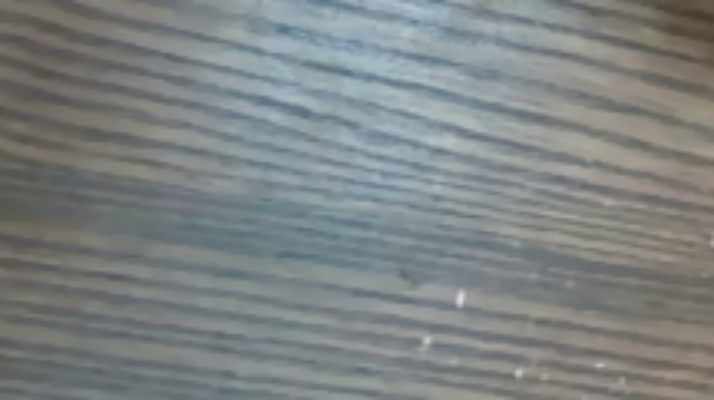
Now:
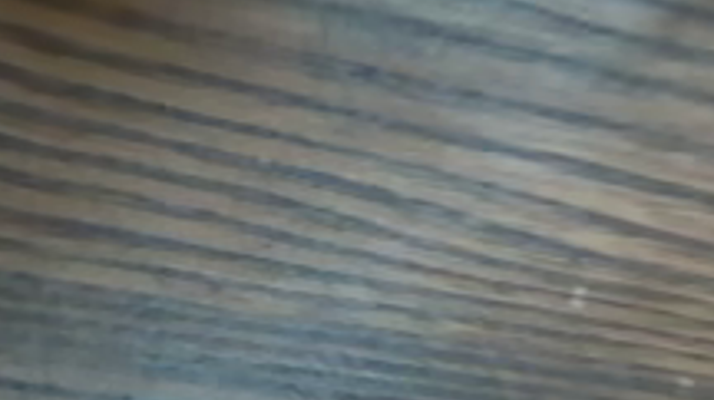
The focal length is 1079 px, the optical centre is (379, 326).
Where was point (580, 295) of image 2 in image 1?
[438, 181]
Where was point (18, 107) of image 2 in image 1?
[62, 52]
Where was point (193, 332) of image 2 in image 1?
[177, 207]
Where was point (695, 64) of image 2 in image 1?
[501, 23]
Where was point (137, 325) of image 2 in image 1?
[139, 202]
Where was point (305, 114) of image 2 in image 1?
[249, 56]
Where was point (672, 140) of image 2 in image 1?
[491, 74]
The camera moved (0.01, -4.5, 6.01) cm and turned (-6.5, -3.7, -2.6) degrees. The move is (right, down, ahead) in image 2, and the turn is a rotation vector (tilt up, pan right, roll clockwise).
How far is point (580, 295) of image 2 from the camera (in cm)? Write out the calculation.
Match in image 1: (438, 181)
Lens distortion: small
With the camera's turn undone = (438, 181) rotated by (6.5, 3.7, 2.6) degrees = (520, 57)
Shift in y = 57 - 295 = -238 px
Pixels from centre = 57 - 326 = -269 px
Depth = (focal length · move down - pixels from centre · move ahead) / shift = (1079 · (-4.5) - (-269) · 6.01) / (-238) = (-4855.5 - (-1616.69)) / (-238) = -3238.81 / (-238) = 13.6 cm
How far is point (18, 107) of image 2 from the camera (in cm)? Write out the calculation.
Match in image 1: (62, 52)
Lens distortion: small
With the camera's turn undone = (62, 52) rotated by (6.5, 3.7, 2.6) degrees = (142, -90)
Shift in y = -90 - 107 = -197 px
Pixels from centre = -90 - 326 = -416 px
Depth = (focal length · move down - pixels from centre · move ahead) / shift = (1079 · (-4.5) - (-416) · 6.01) / (-197) = (-4855.5 - (-2500.16)) / (-197) = -2355.34 / (-197) = 12.0 cm
